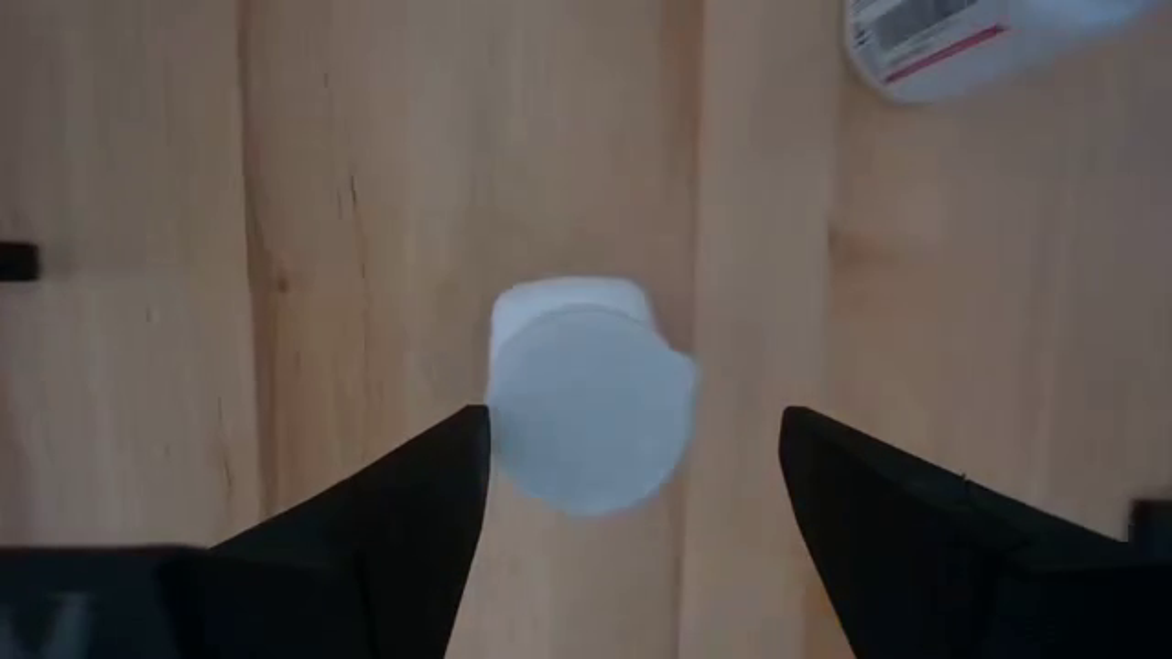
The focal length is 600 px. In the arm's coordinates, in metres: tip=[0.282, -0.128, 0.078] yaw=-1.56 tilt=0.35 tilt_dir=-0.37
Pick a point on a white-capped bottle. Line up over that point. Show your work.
White-capped bottle: pixel (586, 403)
Spot straight below the gripper: (643, 437)
Offset right in the picture ≈ -0.011 m
Offset up in the picture ≈ 0.006 m
Picture right, in the arm's axes = (cos(yaw), sin(yaw)) = (cos(-1.56), sin(-1.56)) = (0.011, -1.000)
Picture up, in the arm's axes = (-sin(yaw), cos(yaw)) = (1.000, 0.011)
Move = offset right · picture right + offset up · picture up = -0.011 · (0.011, -1.000) + 0.006 · (1.000, 0.011) = (0.006, 0.011) m
New position = tip + move = (0.282, -0.128) + (0.006, 0.011) = (0.288, -0.117) m
Distance to move = √(0.006² + 0.011²) = 0.013 m
Lined up before the move (within 0.02 m)? 0.013 < 0.02, so yes
